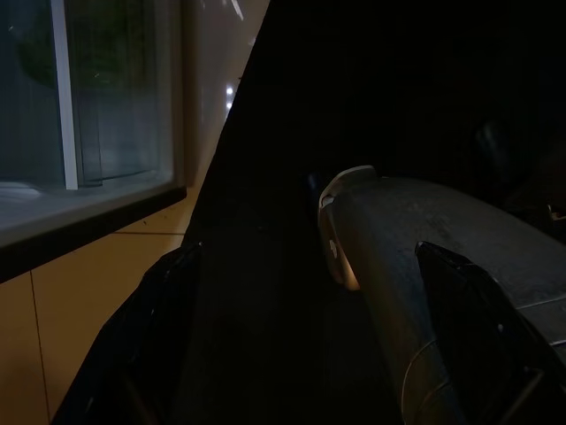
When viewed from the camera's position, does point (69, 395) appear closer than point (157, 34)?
Yes

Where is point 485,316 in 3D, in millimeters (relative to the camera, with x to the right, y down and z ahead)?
(43, 22, 75)

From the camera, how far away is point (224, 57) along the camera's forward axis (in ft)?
1.850

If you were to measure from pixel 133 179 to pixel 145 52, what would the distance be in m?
0.181

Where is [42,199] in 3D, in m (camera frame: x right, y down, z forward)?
(-0.208, -0.013, 0.307)

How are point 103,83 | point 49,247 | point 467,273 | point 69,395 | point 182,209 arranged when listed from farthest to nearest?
point 182,209, point 103,83, point 49,247, point 467,273, point 69,395

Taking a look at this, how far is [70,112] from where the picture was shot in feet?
1.030

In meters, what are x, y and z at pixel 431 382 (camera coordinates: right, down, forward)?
(0.043, 0.048, 0.101)

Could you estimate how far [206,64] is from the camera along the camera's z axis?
0.565m

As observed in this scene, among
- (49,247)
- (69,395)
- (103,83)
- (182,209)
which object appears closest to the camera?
(69,395)

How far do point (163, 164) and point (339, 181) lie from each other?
322 mm

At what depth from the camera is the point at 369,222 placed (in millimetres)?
165

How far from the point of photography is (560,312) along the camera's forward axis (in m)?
0.102

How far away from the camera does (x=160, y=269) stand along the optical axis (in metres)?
0.086

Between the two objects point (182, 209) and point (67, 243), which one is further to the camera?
point (182, 209)

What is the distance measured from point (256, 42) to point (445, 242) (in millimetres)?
513

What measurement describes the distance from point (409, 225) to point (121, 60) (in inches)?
16.42

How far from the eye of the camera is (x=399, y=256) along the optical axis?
0.133 meters

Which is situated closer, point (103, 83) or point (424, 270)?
point (424, 270)

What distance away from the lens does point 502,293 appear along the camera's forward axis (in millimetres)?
79

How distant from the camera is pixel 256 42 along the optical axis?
1.808 feet

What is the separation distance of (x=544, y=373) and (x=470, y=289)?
21mm

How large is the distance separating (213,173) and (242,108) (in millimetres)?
118
